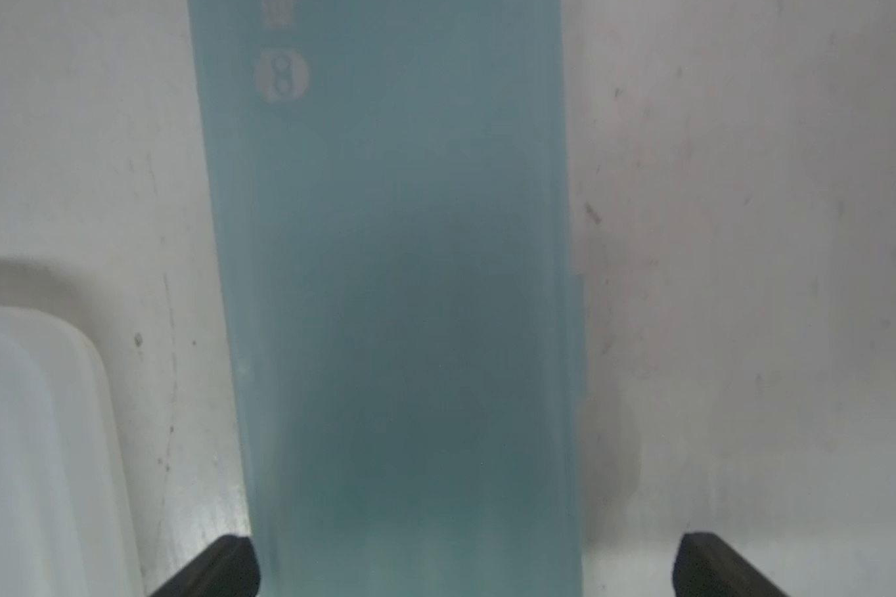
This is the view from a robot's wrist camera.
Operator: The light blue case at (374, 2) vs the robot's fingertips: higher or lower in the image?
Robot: higher
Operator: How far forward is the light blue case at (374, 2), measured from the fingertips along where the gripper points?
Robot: 5.4 centimetres
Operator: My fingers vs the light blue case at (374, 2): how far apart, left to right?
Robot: left 1.7 centimetres
